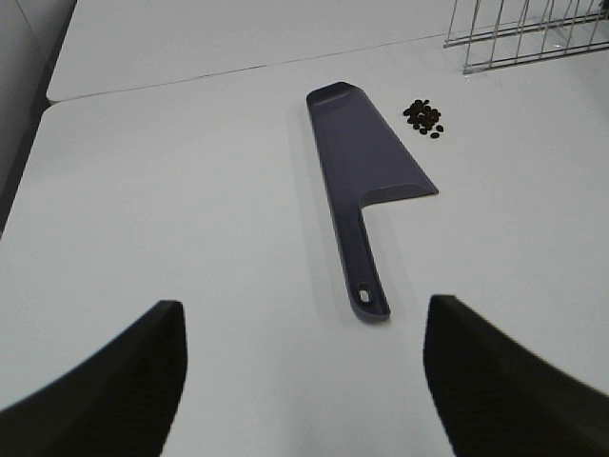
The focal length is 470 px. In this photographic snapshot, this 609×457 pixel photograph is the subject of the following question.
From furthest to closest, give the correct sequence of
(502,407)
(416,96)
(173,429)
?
(416,96)
(173,429)
(502,407)

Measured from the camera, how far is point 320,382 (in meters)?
0.374

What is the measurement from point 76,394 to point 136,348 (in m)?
0.016

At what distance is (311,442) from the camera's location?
345 mm

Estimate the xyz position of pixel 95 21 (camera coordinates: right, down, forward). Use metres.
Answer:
(-0.349, -0.314, 0.799)

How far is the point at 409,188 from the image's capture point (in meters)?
0.499

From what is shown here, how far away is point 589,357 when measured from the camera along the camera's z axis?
0.372 meters

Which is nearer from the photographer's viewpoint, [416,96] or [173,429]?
[173,429]

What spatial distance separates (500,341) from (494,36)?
2.140 ft

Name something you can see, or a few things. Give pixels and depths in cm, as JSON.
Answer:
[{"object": "beans", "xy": [422, 116], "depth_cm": 57.8}]

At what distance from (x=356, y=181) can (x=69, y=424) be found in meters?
0.454

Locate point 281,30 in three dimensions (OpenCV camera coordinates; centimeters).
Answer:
(-3.4, -27.8, 74.1)

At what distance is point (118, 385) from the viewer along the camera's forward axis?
81 millimetres

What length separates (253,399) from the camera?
1.213 feet

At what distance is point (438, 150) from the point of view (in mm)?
540

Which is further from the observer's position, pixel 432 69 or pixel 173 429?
pixel 432 69

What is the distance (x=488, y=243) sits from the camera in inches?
17.73

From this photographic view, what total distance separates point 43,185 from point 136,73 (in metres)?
0.226
